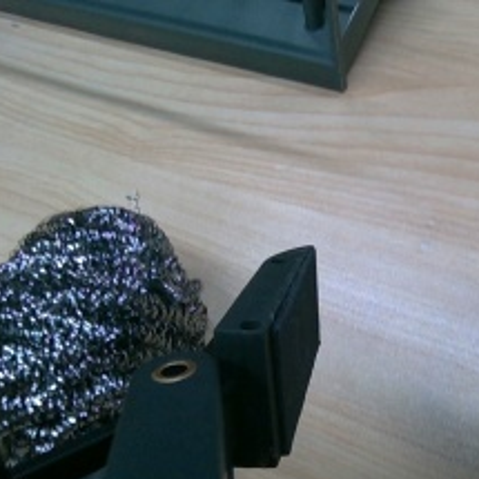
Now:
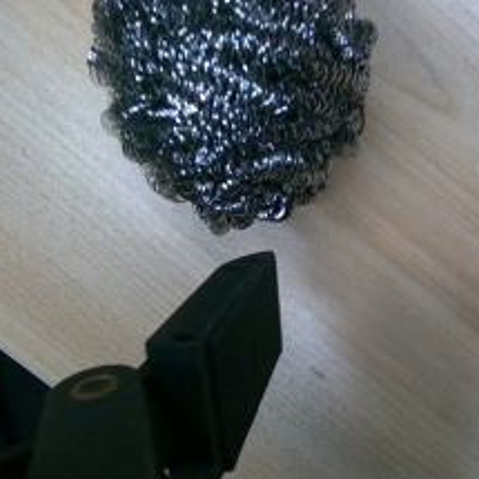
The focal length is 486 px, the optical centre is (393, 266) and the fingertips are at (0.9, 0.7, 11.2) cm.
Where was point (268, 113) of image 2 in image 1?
[99, 343]
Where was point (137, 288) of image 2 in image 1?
out of view
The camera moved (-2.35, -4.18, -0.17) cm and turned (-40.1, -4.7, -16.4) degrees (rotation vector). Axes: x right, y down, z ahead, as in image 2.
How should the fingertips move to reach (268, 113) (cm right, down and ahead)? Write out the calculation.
In image 1: (99, 343)
Lens distortion: small
Without the rotation = (99, 343) rotated by (40.1, 4.7, 16.4) degrees = (139, -122)
Disparity in y = -122 - 113 = -235 px
Pixels from centre = -122 - 266 = -388 px
Depth = (focal length · move down - pixels from centre · move ahead) / disparity = (486 · (-4.18) - (-388) · (-0.17)) / (-235) = (-2031.48 - 65.96) / (-235) = -2097.44 / (-235) = 8.9 cm
Right of the camera = (x - centre x) · depth / focal length = (268 - 393) · 8.9 / 486 = -2.3 cm
Down from the camera = (y - centre y) · depth / focal length = (113 - 266) · 8.9 / 486 = -2.8 cm
From the fingertips = (right, down, depth) - fingertips = (-2.3, -2.8, 8.9) - (0.9, 0.7, 11.2) = (-3.2, -3.5, -2.3) cm
Between the fingers? no
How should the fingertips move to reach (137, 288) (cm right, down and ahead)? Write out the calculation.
In image 1: out of view, so can't triangulate
Estimated depth ≈ 13.8 cm
Right of the camera = (x - centre x) · depth / focal length = (137 - 393) · 13.8 / 486 = -7.3 cm
Down from the camera = (y - centre y) · depth / focal length = (288 - 266) · 13.8 / 486 = 0.6 cm
From the fingertips = (right, down, depth) - fingertips = (-7.3, 0.6, 13.8) - (0.9, 0.7, 11.2) = (-8.2, -0.1, 2.6) cm
Between the fingers? no
